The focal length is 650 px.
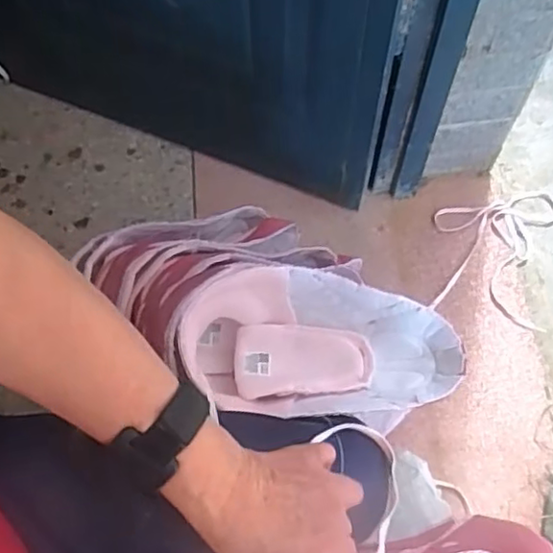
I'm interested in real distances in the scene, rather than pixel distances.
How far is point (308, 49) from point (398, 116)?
191 millimetres

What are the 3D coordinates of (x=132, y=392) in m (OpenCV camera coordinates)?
(-0.072, 0.058, 0.324)

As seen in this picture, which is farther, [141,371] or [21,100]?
[21,100]

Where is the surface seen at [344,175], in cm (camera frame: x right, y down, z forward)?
(9.9, -14.7, 96.0)

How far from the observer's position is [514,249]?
105.9cm

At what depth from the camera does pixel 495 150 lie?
1.07m

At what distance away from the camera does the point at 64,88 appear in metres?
1.15

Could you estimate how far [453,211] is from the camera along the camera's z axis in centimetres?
107.5

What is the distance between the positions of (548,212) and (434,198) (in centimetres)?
22.1

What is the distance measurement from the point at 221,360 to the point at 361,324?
162mm

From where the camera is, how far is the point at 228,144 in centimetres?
103.6

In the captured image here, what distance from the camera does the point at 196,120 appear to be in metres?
1.03

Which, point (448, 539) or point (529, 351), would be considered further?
point (529, 351)

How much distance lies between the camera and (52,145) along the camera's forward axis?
3.666ft

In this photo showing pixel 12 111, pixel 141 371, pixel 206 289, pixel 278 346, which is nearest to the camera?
pixel 141 371

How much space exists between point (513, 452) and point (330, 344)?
0.45 m

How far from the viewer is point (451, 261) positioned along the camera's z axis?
3.379ft

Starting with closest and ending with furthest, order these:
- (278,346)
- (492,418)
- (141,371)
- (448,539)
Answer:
(141,371), (448,539), (278,346), (492,418)

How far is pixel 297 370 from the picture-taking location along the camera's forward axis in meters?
0.61

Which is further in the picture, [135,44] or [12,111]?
[12,111]

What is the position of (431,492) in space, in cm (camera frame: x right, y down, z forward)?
(14.0, 19.5, 56.8)

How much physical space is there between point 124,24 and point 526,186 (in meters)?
0.71

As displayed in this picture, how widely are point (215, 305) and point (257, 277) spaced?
0.150 ft
